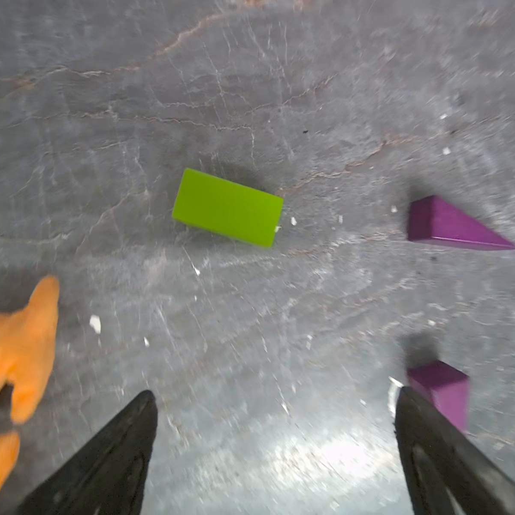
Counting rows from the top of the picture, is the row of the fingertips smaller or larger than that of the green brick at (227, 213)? Larger
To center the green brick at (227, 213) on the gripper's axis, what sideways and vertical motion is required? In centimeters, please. left by 2.8, then up by 3.0
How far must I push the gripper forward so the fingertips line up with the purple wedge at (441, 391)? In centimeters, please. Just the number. 5.1
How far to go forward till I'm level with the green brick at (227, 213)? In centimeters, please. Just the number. 9.2
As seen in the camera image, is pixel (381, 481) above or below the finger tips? Below
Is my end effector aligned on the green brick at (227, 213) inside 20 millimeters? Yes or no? No
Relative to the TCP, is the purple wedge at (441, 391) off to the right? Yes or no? Yes
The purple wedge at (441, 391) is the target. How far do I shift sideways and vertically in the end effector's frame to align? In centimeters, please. right by 9.6, then down by 5.8
